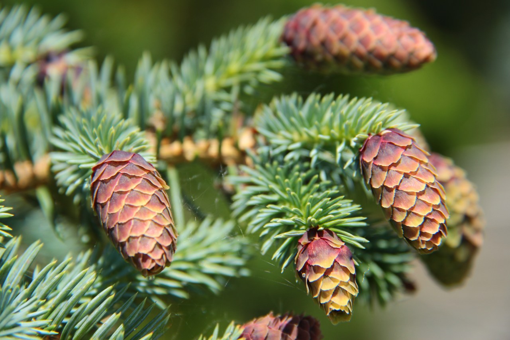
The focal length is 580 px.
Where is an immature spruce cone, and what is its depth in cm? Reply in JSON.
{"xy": [355, 41], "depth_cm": 16.0}
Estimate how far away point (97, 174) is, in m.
0.131
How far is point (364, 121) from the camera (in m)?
0.140
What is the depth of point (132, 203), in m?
0.124
